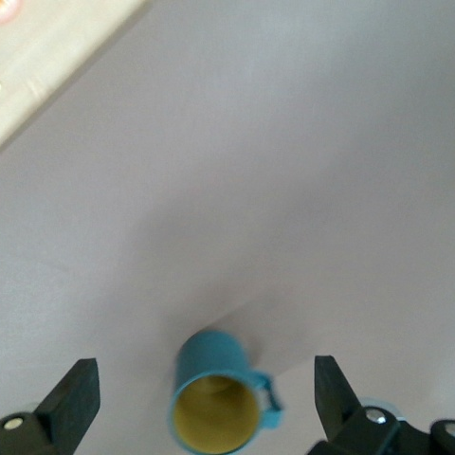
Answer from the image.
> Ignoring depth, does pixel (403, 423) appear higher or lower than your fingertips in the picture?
lower
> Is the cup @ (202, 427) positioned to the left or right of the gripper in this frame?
left
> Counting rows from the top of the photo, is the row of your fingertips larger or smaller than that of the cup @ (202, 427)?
smaller
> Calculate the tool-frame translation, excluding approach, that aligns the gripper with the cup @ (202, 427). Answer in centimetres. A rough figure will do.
left by 1, down by 15
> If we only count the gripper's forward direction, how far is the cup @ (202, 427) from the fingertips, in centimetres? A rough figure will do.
17
